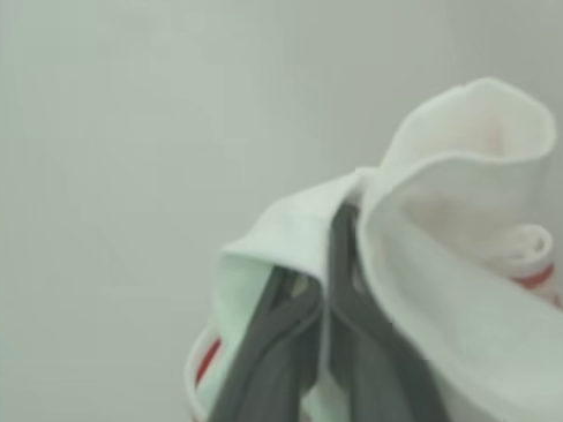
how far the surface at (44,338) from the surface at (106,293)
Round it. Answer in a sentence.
A string stretched from the surface at (44,338) to the surface at (106,293) would measure 6 centimeters.
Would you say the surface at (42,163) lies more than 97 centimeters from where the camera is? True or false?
False
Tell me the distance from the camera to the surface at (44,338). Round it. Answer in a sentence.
The photo places the surface at (44,338) at a depth of 45 centimeters.
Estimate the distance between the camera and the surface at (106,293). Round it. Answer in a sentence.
In camera coordinates, the surface at (106,293) has a depth of 47 centimeters.
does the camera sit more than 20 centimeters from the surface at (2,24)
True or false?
True
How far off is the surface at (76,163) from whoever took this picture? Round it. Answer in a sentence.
Relative to the camera, the surface at (76,163) sits at a depth of 47 centimeters.
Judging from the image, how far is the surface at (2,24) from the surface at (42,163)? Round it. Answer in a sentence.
The surface at (2,24) and the surface at (42,163) are 11 centimeters apart.
